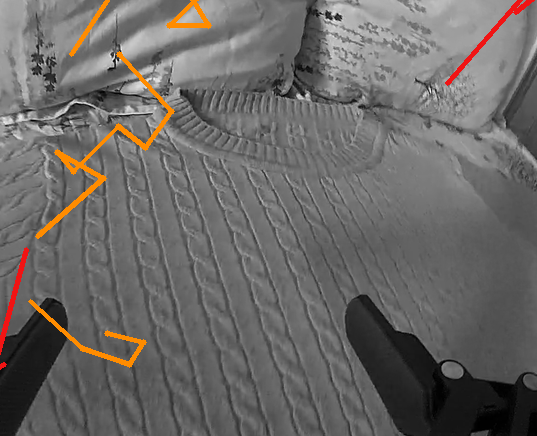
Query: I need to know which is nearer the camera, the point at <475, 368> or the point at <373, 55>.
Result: Looking at the point at <475, 368> and the point at <373, 55>, the camera sits closer to the point at <475, 368>.
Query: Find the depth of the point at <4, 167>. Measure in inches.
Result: Seen from the camera, the point at <4, 167> lies at a depth of 7.1 inches.
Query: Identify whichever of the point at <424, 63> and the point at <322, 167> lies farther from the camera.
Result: Of the point at <424, 63> and the point at <322, 167>, the one sitting further away is the point at <424, 63>.
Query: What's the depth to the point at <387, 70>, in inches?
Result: The depth of the point at <387, 70> is 13.6 inches.
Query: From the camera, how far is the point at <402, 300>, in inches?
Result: From the lens, the point at <402, 300> is about 8.4 inches away.
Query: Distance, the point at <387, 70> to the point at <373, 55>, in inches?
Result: The segment joining the point at <387, 70> and the point at <373, 55> has a length of 1.0 inches.
